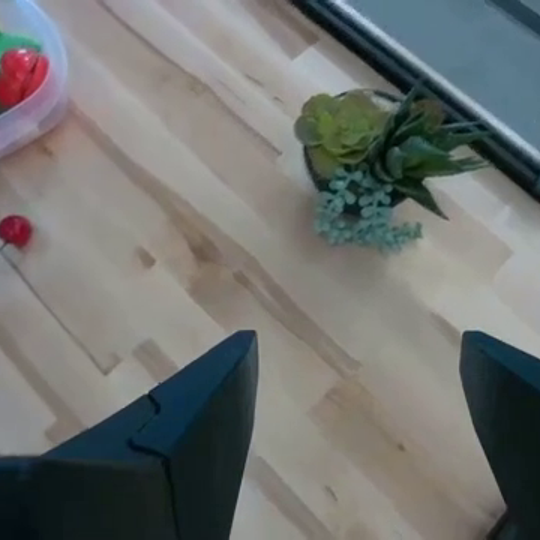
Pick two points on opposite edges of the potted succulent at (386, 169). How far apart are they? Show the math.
Actual span ≈ 12.5 cm
Opposite edges: (311, 177), (482, 160)
Apparent span = √((482 - 311)² + (177 - 160)²) = 172 px
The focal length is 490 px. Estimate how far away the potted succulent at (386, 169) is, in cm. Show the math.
Distance = focal length × actual span / apparent span = 490 × 12.5 / 172 = 35.6 cm
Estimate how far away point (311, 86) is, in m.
0.464
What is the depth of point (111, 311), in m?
0.387
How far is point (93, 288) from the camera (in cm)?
39.2
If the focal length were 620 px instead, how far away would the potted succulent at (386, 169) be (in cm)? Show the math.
Distance = focal length × actual span / apparent span = 620 × 12.5 / 172 = 45.1 cm
